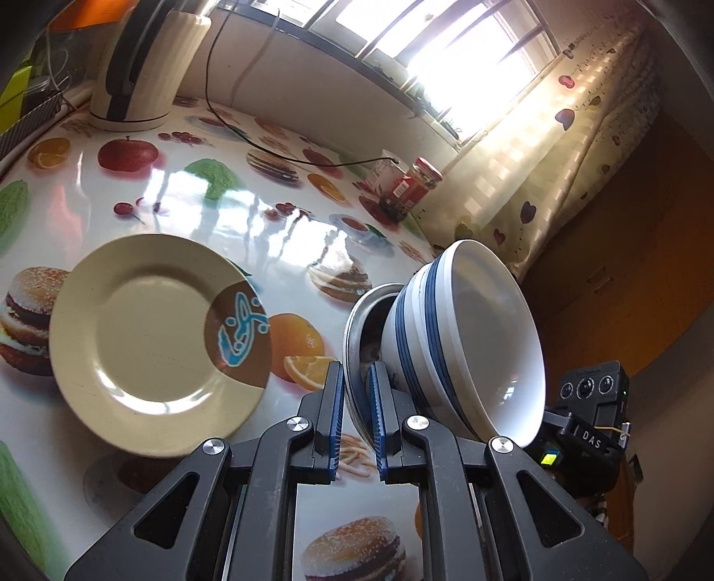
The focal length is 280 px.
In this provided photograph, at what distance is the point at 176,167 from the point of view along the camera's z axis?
0.807 feet

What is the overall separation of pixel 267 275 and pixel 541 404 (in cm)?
24.5

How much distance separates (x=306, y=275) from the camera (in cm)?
28.5

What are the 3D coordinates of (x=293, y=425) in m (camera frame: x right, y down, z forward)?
(-0.019, 0.038, 0.076)

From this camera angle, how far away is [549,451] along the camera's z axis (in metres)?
0.188

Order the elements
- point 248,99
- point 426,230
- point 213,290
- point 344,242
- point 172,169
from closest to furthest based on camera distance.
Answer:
point 213,290 → point 172,169 → point 344,242 → point 248,99 → point 426,230

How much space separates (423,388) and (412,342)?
0.059 feet

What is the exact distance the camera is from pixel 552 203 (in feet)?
1.748

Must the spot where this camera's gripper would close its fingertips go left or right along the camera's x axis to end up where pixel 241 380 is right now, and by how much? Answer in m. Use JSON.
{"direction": "left", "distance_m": 0.067}

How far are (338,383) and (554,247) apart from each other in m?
1.196

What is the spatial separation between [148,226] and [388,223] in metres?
0.422

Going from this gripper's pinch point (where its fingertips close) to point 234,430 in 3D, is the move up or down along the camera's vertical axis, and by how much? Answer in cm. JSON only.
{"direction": "down", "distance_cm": 3.5}

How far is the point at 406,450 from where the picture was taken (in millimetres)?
70

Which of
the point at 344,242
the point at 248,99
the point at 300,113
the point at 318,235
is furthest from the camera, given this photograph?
the point at 300,113

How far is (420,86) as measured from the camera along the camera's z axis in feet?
1.790

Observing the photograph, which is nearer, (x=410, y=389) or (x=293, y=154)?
(x=410, y=389)

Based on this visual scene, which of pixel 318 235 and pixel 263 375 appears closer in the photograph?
pixel 263 375

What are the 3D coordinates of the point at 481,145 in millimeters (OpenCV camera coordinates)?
(329, -400, 574)

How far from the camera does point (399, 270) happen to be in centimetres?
42.5

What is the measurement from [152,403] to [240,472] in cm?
9.3

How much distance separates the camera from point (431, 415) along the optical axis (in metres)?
0.094

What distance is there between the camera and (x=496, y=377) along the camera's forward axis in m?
0.149

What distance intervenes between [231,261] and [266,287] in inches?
1.63

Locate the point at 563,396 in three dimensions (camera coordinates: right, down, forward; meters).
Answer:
(0.227, 0.104, 0.220)

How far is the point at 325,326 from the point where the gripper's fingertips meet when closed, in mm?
132

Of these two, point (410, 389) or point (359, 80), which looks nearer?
point (410, 389)

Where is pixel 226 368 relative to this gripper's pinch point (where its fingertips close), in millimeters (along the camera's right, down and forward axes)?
(-77, 6, 19)
